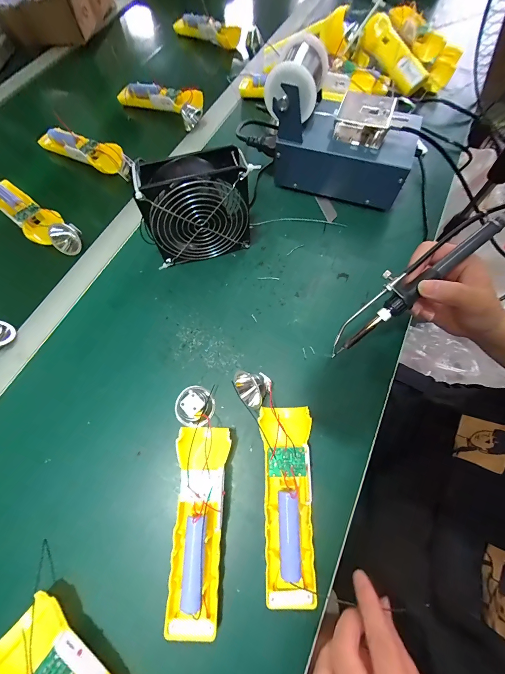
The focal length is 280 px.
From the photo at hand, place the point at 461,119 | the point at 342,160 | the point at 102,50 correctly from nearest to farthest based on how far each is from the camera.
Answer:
the point at 342,160
the point at 461,119
the point at 102,50

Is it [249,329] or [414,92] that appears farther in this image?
[414,92]

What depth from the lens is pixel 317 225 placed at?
40.5cm

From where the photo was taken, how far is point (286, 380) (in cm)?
32.1

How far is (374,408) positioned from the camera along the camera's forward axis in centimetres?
30.7

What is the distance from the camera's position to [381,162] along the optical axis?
1.140 feet

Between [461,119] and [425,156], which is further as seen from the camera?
[461,119]

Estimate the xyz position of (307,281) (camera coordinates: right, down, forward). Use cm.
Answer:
(7.5, -7.4, 37.4)

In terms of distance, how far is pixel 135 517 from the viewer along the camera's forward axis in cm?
31.3

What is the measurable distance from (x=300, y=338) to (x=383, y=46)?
583 millimetres

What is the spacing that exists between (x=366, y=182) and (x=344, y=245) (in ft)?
0.280

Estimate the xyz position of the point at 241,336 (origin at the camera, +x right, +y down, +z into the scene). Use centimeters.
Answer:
(-1.4, 0.0, 34.5)

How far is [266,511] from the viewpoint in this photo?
0.258m

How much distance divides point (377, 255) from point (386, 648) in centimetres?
38.0

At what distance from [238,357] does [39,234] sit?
341mm

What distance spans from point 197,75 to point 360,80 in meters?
0.448

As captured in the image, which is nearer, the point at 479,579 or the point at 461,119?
the point at 479,579

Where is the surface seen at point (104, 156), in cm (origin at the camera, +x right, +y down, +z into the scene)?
(-23.3, -28.4, 43.6)

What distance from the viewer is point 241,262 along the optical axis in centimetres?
38.5

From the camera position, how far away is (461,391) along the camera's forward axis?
0.410 meters

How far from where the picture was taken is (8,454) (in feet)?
0.988

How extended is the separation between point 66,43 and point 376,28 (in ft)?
2.082

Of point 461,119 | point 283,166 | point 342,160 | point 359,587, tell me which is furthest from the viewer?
point 461,119
